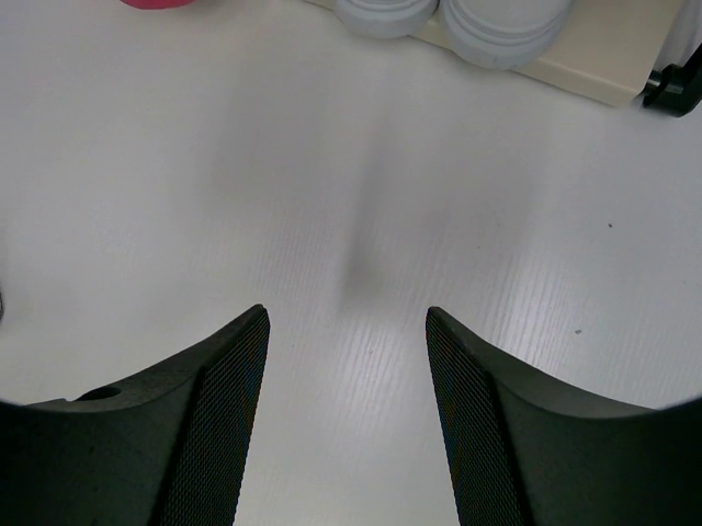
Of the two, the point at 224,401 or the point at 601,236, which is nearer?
the point at 224,401

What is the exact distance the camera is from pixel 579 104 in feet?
0.89

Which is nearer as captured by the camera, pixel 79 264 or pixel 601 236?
pixel 601 236

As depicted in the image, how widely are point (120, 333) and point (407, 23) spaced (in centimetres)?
29.7

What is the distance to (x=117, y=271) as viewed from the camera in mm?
325

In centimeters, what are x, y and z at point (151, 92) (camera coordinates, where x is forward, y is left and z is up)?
(31.5, 14.8, 12.6)

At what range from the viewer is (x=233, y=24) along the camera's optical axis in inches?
11.92

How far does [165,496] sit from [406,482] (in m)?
0.27

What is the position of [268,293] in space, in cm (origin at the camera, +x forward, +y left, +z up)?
(30.8, 6.0, -2.2)

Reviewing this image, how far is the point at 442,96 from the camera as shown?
283 mm

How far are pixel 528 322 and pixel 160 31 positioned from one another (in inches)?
13.07

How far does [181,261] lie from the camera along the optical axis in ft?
1.04

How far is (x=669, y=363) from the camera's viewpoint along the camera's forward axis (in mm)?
270

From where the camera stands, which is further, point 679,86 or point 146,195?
point 146,195

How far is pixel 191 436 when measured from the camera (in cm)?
7.9

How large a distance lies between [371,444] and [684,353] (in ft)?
0.69

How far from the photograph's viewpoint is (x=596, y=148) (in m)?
0.27

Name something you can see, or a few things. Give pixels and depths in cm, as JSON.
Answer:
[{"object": "white shoes", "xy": [499, 22], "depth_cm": 21.6}]
